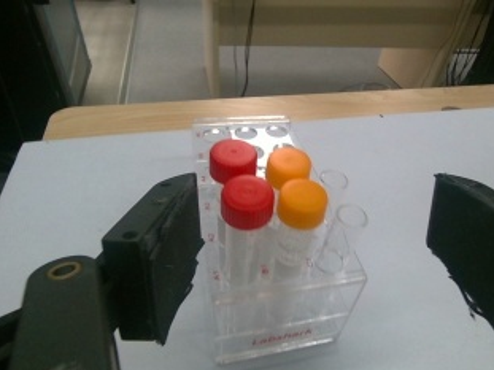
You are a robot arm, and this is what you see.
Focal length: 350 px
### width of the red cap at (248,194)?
2.0cm

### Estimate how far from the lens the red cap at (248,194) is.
13.3cm

